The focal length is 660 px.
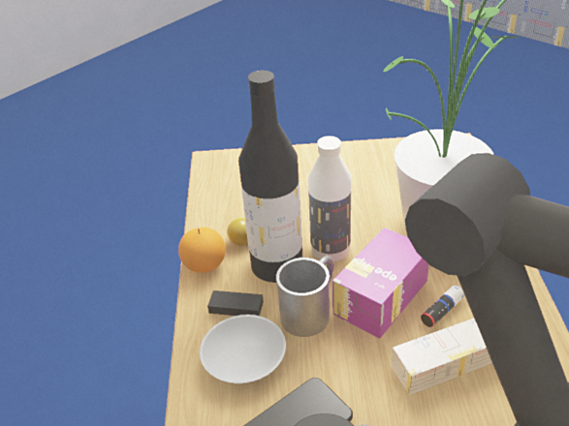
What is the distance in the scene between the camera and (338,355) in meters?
0.820

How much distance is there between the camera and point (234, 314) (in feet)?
2.889

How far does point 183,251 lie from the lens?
91.9 centimetres

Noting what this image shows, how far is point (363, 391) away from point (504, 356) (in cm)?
27.5

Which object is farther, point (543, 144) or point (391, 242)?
point (543, 144)

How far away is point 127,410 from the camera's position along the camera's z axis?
185.4 centimetres

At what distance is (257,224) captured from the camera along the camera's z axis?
86.4 cm

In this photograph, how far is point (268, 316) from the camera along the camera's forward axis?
2.882 feet

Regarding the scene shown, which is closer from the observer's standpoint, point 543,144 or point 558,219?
point 558,219

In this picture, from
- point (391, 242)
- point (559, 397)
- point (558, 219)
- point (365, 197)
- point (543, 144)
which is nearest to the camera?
point (558, 219)

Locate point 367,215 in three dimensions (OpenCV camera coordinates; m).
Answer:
(0.131, 0.004, 1.028)

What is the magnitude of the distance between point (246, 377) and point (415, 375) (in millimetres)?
203

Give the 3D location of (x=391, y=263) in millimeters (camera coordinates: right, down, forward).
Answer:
(139, 66, 849)

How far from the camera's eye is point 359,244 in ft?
3.205

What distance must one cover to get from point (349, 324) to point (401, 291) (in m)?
0.082

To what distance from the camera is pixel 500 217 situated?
1.586 feet

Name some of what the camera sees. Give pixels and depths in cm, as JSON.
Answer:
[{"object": "ball", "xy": [237, 231], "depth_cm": 96.3}, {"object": "box", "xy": [379, 283], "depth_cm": 82.3}, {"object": "bottle", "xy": [269, 185], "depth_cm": 81.7}, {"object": "mug", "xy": [308, 306], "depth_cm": 81.1}]

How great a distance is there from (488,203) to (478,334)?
0.352 meters
